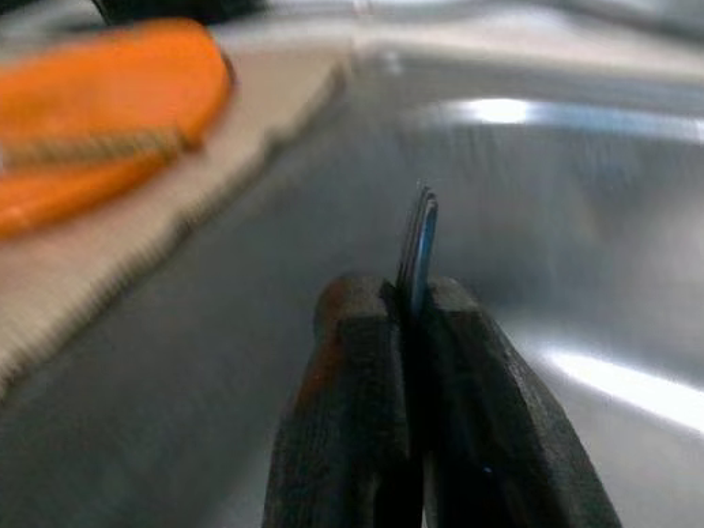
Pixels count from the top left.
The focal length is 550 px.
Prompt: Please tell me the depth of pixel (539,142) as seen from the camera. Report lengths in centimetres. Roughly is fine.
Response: 28 centimetres

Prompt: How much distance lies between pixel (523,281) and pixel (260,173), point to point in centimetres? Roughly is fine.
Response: 17 centimetres

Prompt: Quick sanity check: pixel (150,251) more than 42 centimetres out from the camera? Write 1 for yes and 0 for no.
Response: 0

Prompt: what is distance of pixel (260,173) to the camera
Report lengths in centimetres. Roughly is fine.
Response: 27 centimetres

